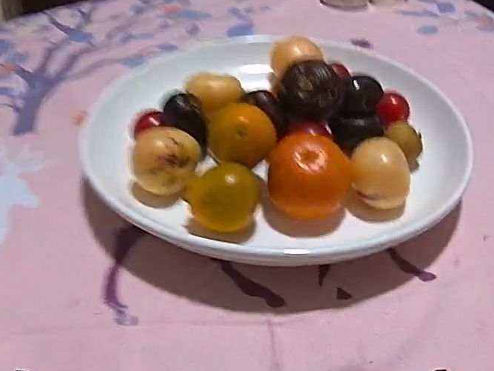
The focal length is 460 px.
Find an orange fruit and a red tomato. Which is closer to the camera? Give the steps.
Orange fruit: pixel (309, 180), depth ~ 23.3 cm
Red tomato: pixel (392, 109), depth ~ 29.9 cm
Depths: 23.3 < 29.9
Closer to the camera: orange fruit
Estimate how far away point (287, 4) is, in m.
0.553
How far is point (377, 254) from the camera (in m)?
0.249
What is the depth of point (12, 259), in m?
0.257
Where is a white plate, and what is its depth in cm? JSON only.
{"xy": [433, 186], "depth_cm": 26.2}
